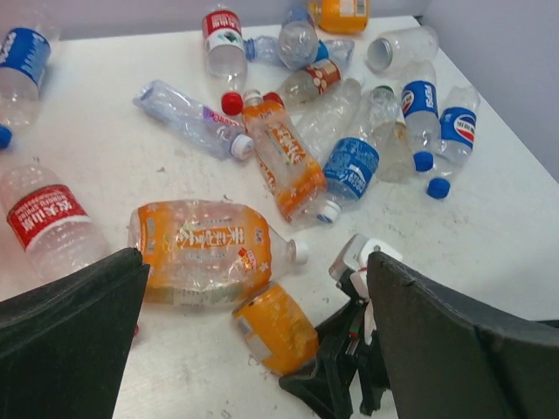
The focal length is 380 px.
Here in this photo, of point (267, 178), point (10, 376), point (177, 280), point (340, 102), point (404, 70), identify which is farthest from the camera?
point (404, 70)

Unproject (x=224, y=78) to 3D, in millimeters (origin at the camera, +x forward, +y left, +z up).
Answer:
(580, 86, 202)

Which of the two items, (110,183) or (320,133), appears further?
(320,133)

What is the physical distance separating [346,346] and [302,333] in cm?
9.7

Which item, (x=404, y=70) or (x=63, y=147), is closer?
(x=63, y=147)

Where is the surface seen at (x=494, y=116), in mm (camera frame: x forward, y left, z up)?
(742, -417, 180)

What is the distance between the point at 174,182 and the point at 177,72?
21.2 centimetres

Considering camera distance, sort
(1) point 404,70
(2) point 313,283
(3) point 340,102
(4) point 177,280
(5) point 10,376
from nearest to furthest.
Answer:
1. (5) point 10,376
2. (4) point 177,280
3. (2) point 313,283
4. (3) point 340,102
5. (1) point 404,70

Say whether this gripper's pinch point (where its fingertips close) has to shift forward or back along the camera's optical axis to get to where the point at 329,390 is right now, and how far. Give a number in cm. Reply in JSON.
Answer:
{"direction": "forward", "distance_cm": 18.6}

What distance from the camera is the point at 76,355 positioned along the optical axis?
0.095 meters

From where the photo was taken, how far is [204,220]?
406mm

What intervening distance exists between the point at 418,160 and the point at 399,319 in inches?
20.05

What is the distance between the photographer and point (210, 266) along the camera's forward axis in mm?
388

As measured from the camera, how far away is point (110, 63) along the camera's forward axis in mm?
581

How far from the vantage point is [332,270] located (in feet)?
0.969

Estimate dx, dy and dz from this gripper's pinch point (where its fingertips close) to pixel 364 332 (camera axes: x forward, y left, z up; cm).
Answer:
(16.1, -8.0, -8.2)

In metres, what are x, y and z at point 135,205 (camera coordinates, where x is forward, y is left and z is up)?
(0.471, 0.181, 0.005)

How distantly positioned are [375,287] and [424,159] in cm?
48.5

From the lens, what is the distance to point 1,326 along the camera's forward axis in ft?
0.230

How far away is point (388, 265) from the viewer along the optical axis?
4.91 inches

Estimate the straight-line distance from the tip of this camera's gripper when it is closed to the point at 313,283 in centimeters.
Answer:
33.7

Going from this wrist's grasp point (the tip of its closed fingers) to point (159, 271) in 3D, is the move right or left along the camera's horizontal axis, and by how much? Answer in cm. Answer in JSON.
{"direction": "left", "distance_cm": 10.9}

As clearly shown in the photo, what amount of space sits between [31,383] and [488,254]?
60.6 centimetres

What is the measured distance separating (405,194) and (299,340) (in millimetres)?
307

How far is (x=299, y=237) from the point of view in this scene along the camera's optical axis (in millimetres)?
502

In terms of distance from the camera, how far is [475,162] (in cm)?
66.0

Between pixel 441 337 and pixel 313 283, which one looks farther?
pixel 313 283
